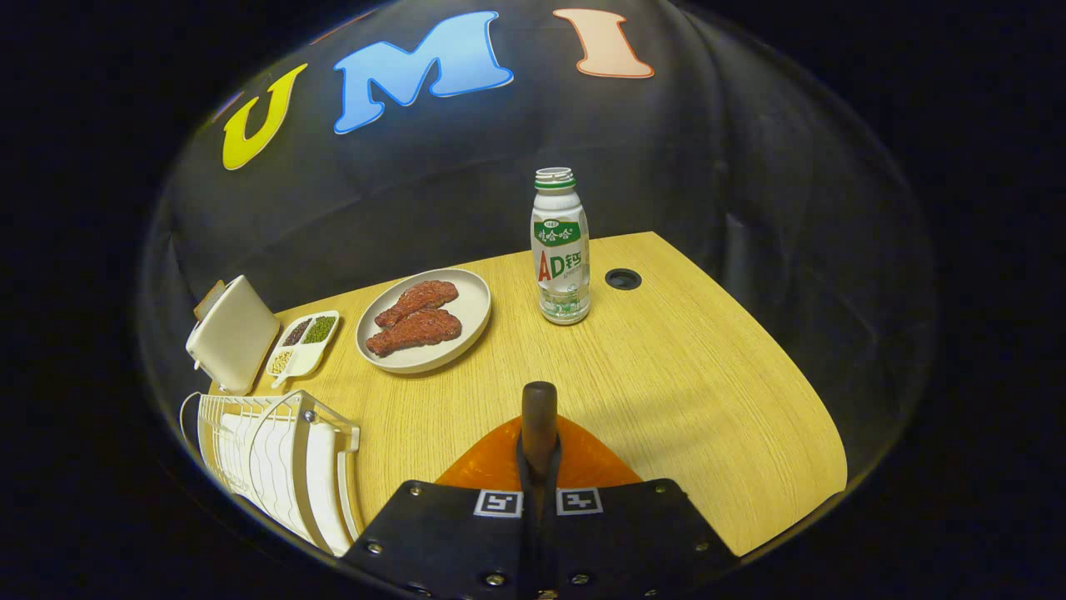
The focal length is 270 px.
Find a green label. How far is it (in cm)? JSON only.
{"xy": [561, 245], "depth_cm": 24.4}
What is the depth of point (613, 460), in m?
0.09
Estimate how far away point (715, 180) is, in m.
0.47
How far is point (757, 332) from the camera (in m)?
0.26
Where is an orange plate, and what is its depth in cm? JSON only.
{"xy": [491, 465], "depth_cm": 9.0}
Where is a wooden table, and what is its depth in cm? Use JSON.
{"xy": [709, 392], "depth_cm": 21.9}
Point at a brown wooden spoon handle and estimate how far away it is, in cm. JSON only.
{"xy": [539, 417], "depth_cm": 10.0}
